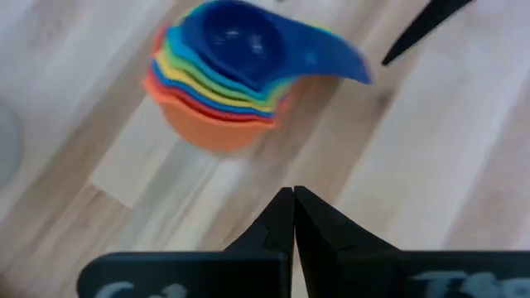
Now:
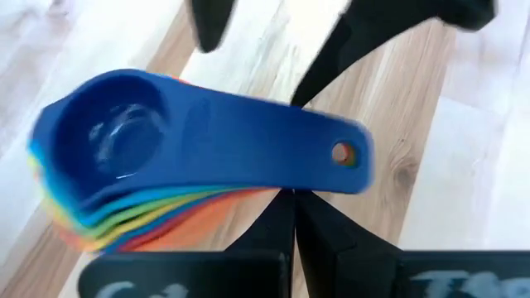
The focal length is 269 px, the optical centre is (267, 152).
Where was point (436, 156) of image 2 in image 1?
[410, 91]
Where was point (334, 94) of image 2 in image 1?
[343, 29]
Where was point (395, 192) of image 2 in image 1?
[373, 111]
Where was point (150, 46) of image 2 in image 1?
out of view
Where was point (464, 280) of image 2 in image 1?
on the gripper
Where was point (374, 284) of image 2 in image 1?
on the gripper
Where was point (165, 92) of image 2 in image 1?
moved
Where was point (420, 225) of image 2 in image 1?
[384, 137]
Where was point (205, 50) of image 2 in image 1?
moved
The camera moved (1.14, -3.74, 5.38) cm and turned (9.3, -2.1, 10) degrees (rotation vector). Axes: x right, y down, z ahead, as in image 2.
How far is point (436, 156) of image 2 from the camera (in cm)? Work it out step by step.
Same point in image 1: (410, 91)
Lens distortion: small
Without the rotation = (410, 91) rotated by (-9.3, 2.1, -10) degrees = (409, 110)
Parallax in y = 110 − 156 = -46 px
Pixels from centre = 110 − 152 = -42 px
Depth = (focal length × move down − pixels from centre × move ahead) / parallax = (269 × (-3.74) − (-42) × 5.38) / (-46) = (-1006.06 − (-225.96)) / (-46) = -780.1 / (-46) = 17.0 cm
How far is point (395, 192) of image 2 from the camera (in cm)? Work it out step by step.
Same point in image 1: (373, 111)
Lens distortion: small
Without the rotation = (373, 111) rotated by (-9.3, 2.1, -10) degrees = (378, 136)
Parallax in y = 136 − 192 = -56 px
Pixels from centre = 136 − 152 = -16 px
Depth = (focal length × move down − pixels from centre × move ahead) / parallax = (269 × (-3.74) − (-16) × 5.38) / (-56) = (-1006.06 − (-86.08)) / (-56) = -919.98 / (-56) = 16.4 cm
